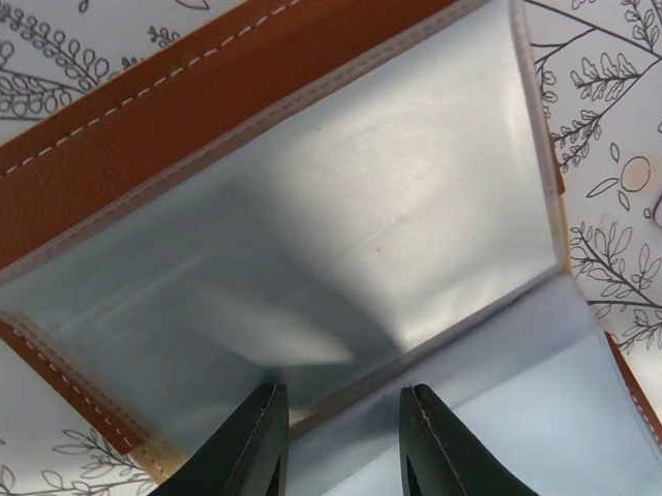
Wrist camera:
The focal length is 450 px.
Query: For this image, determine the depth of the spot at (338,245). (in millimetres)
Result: about 88 millimetres
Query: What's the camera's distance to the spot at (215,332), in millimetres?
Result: about 88 millimetres
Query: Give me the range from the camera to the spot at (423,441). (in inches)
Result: about 2.9 inches
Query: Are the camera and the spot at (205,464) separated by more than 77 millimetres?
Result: no
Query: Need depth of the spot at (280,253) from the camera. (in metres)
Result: about 0.086 metres
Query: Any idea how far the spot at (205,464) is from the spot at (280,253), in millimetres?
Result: about 38 millimetres
